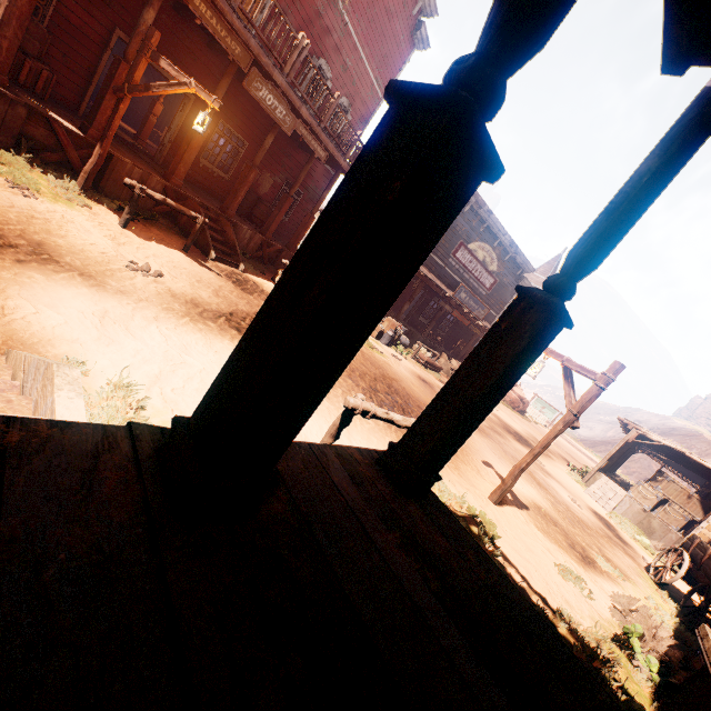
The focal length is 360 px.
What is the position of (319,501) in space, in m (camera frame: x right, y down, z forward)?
(-0.19, 0.77, 1.88)

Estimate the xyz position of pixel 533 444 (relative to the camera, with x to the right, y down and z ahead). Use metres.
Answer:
(9.41, 4.72, 18.77)

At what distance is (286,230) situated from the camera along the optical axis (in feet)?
57.8

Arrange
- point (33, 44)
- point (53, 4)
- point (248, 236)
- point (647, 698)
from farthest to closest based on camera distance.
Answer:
point (248, 236) → point (53, 4) → point (33, 44) → point (647, 698)

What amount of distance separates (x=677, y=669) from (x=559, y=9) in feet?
24.3

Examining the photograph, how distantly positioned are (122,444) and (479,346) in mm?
2129

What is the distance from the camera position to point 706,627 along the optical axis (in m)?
4.46

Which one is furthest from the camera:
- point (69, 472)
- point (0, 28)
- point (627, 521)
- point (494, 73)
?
point (627, 521)

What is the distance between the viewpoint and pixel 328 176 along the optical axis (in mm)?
17438

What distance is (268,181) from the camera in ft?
49.1

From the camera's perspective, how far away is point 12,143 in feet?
21.7

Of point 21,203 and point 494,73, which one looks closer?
point 494,73

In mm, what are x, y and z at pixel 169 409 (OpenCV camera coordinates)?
(-1745, 505, 3334)

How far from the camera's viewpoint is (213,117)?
11742 millimetres

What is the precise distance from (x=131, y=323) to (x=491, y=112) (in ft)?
14.5

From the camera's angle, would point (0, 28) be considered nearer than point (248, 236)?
Yes

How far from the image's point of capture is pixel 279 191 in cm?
1573

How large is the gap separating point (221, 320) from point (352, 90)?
14329 millimetres

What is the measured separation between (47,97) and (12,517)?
1067cm

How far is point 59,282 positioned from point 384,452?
4.11 meters

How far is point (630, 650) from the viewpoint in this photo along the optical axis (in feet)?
16.5

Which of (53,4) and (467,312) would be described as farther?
(467,312)

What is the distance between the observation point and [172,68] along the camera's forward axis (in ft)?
21.8
